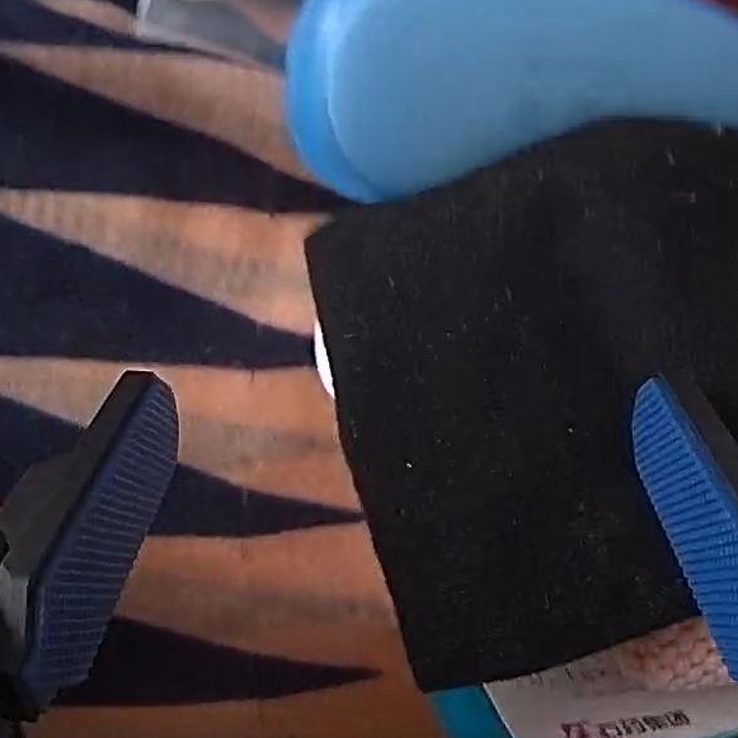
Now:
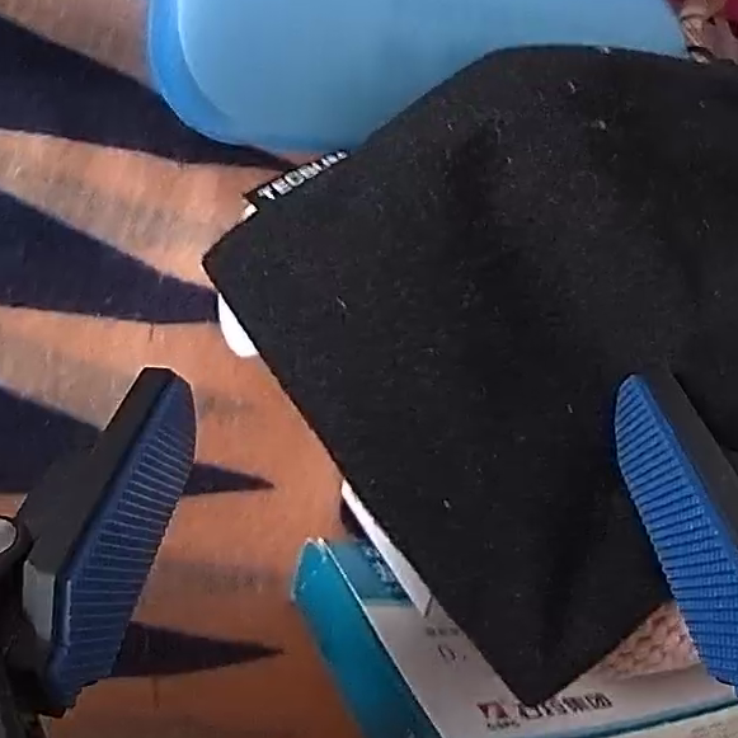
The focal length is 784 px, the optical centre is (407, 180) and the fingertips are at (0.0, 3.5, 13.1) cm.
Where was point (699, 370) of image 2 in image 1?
out of view
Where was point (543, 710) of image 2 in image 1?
[622, 729]
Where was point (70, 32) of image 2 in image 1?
[156, 102]
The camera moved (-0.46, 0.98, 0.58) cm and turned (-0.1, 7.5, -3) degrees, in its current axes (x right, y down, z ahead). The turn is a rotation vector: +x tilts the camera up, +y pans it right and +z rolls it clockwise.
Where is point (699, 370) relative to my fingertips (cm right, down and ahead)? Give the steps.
Match in image 1: out of view, so can't triangulate
Depth by eye ~ 12.2 cm
Right of the camera ~ 4.9 cm
Down from the camera ~ 3.2 cm
Offset = (right, down, depth) - fingertips = (4.9, 3.2, 12.2) - (0.0, 3.5, 13.1) = (4.9, -0.3, -0.9) cm
If I closed now, would that point be between the fingertips? maybe
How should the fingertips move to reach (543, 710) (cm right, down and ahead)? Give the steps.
Match in image 1: (622, 729)
Lens distortion: too large to triangulate
Depth by eye ~ 11.1 cm
Right of the camera ~ 2.3 cm
Down from the camera ~ 9.1 cm
Offset = (right, down, depth) - fingertips = (2.3, 9.1, 11.1) - (0.0, 3.5, 13.1) = (2.3, 5.6, -2.0) cm
If I closed now, would that point be between the fingertips? no
